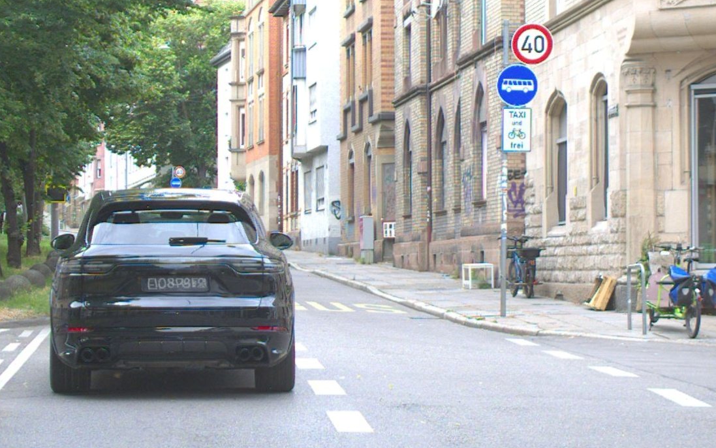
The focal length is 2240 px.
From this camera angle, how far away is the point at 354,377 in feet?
66.0

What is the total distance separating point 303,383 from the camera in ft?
57.7

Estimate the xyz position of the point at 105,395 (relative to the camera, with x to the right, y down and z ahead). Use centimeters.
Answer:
(-200, 135, 1761)

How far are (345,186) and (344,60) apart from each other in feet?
14.5

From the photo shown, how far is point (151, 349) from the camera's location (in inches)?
661

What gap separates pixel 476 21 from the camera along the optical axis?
53.0m

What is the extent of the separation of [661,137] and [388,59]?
1377 inches

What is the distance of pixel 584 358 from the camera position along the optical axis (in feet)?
79.0

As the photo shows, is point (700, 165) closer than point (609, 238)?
Yes

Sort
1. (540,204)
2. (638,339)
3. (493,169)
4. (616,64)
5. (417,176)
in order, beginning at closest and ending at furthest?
1. (638,339)
2. (616,64)
3. (540,204)
4. (493,169)
5. (417,176)

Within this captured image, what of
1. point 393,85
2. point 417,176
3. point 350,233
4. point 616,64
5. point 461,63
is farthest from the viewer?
point 350,233

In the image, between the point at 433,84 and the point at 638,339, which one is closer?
the point at 638,339

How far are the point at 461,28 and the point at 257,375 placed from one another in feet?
128

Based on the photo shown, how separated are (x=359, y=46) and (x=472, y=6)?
83.2 ft

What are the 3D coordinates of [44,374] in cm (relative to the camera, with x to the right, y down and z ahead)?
(-286, 136, 2031)

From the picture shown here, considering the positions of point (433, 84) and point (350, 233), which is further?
point (350, 233)

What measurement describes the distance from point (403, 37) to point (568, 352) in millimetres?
40062

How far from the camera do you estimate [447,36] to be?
5670 cm

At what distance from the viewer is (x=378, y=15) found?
69955 mm

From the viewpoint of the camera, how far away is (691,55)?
3297cm

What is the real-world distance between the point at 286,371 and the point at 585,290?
68.5 feet

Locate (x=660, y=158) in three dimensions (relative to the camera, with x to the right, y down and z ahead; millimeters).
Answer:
(4474, -963, 33328)

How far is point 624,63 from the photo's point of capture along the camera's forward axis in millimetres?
34777
